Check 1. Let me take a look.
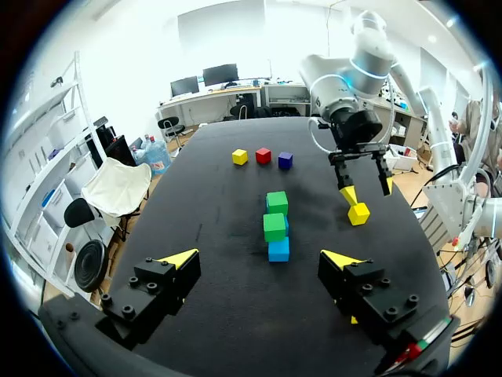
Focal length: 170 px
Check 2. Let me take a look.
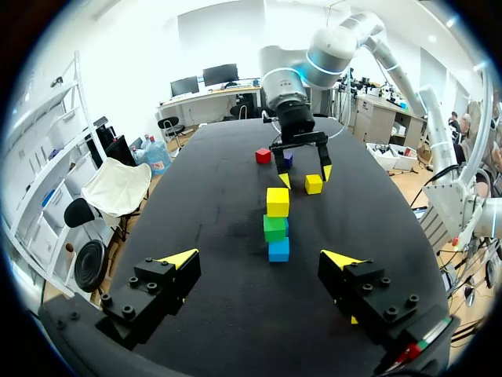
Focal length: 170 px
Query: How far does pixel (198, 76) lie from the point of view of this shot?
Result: ~242.4 cm
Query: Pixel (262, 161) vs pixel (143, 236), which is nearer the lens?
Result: pixel (143, 236)
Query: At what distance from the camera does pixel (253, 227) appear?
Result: ~30.3 cm
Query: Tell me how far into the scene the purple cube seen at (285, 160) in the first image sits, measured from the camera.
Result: ~41.2 cm
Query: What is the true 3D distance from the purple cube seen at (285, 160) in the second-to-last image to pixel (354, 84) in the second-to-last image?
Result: ~26.7 cm
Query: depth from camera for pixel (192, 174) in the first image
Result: ~44.6 cm
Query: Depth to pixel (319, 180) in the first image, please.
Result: ~38.5 cm
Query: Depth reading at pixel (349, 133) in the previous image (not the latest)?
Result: ~24.8 cm
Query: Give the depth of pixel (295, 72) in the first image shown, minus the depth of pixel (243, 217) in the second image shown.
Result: 204.1 cm
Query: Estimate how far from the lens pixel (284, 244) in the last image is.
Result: ~23.6 cm
